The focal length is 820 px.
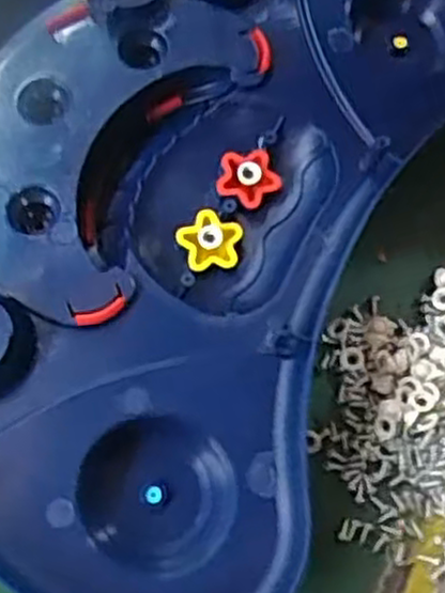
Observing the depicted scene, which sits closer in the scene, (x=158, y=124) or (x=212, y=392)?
(x=212, y=392)

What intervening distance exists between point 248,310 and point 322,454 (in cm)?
6.8

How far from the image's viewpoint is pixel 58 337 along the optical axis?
0.316m

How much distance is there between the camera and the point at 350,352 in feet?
1.164

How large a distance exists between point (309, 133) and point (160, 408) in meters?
0.134

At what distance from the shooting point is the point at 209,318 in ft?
1.061

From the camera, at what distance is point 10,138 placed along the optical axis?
1.102 ft

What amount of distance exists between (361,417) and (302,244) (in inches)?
3.00

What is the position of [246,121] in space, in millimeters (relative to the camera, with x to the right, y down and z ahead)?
(10, -77, 358)

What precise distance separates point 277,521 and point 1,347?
0.389 feet

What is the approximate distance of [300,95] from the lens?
0.355 m

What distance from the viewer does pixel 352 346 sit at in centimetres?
35.6

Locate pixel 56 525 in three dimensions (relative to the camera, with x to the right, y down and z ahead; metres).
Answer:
(-0.060, 0.083, 0.296)

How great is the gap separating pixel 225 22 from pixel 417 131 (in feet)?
0.326

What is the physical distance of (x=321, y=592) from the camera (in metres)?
0.329

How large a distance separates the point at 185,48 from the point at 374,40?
9.5 centimetres

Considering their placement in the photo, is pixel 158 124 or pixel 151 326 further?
pixel 158 124

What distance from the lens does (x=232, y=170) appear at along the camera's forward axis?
1.156ft

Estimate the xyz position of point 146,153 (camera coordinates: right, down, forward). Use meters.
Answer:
(-0.034, -0.064, 0.362)

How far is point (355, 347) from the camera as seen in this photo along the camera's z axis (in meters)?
0.355
